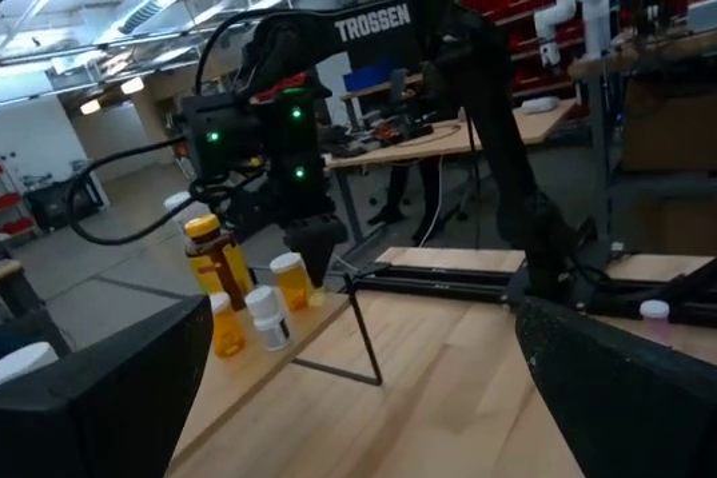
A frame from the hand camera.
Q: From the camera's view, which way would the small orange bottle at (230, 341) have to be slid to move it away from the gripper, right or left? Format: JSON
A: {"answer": "left"}
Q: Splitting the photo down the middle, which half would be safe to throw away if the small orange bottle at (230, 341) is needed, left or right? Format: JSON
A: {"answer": "right"}
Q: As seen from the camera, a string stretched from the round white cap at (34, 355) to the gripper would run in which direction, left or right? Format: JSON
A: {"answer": "right"}
